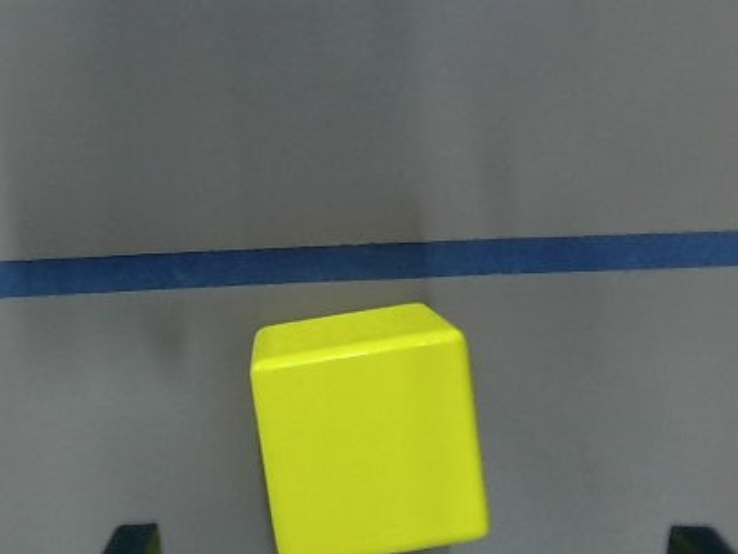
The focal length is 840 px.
(1) Please determine how far apart the surface at (525, 218) and the surface at (266, 404) are. (Unit: cm) A rough figure will do.
Solution: 10 cm
(2) Identify the one closer to the camera: the surface at (266, 404) or the surface at (35, 384).
Solution: the surface at (266, 404)
(3) please estimate depth for the surface at (729, 143)
(Unit: cm) A rough figure will do.
Solution: 24 cm
